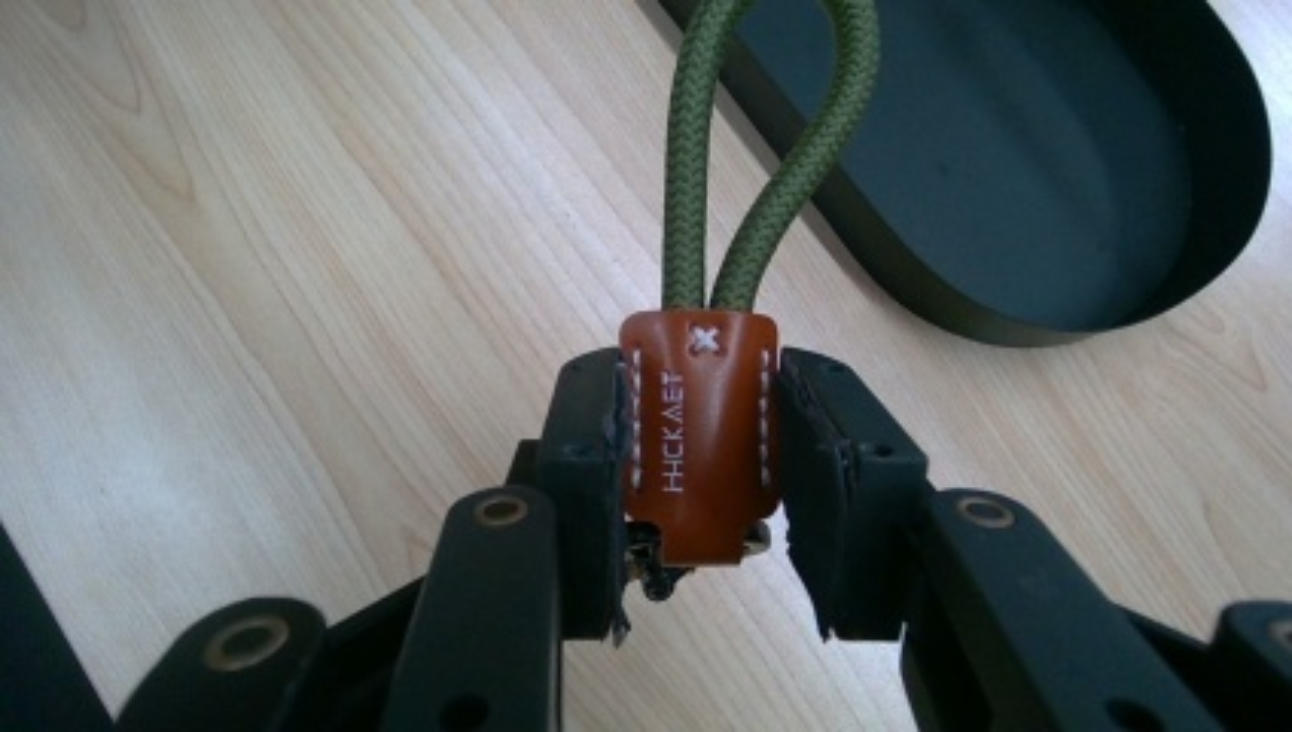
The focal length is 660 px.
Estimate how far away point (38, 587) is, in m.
0.202
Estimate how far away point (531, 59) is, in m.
0.246
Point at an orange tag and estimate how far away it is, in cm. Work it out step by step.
Pixel: (702, 355)
Opposite edges: (697, 311), (701, 561)
Size in pixels = √((701 - 697)² + (561 - 311)²) = 250 px
Actual size ≈ 3.6 cm
Distance from the camera = focal length · actual size / size in pixels = 660 · 3.6 / 250 = 9.5 cm
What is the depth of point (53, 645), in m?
0.199
